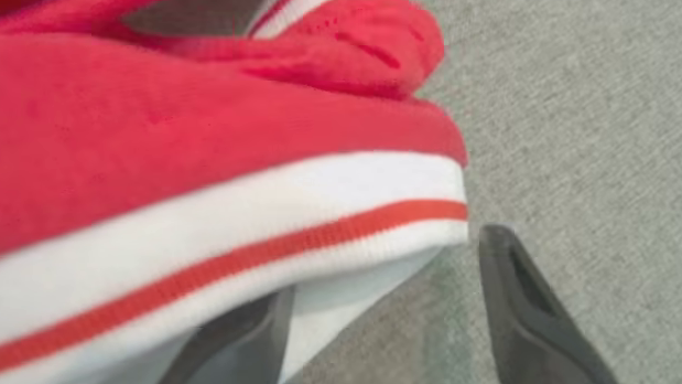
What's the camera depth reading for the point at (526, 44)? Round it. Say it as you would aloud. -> Fourteen centimetres.
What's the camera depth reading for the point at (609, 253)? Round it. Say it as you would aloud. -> Thirteen centimetres.
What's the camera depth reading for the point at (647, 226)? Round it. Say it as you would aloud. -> Thirteen centimetres.
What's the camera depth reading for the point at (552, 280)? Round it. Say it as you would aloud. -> Twelve centimetres.
